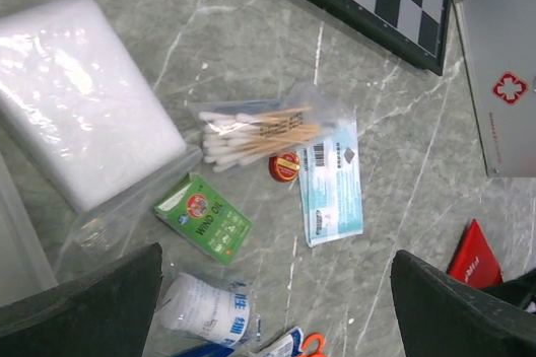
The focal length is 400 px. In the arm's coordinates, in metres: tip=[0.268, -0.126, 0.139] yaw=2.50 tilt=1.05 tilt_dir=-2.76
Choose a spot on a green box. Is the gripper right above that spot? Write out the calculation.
Green box: at (194, 210)
Spot straight below the gripper: (142, 229)
Gap right in the image ≈ 0.026 m
Gap up in the image ≈ 0.012 m
Image right, in the arm's axes = (cos(yaw), sin(yaw)) = (cos(2.50), sin(2.50)) = (-0.801, 0.598)
Image up, in the arm's axes = (-sin(yaw), cos(yaw)) = (-0.598, -0.801)
Move = gap right · image right + gap up · image up = 0.026 · (-0.801, 0.598) + 0.012 · (-0.598, -0.801) = (-0.028, 0.006) m
New position = tip + move = (0.268, -0.126) + (-0.028, 0.006) = (0.240, -0.120) m
Distance to move = √((-0.028)² + 0.006²) = 0.029 m
Lined up (within 0.02 m)? 0.029 ≥ 0.02, so no
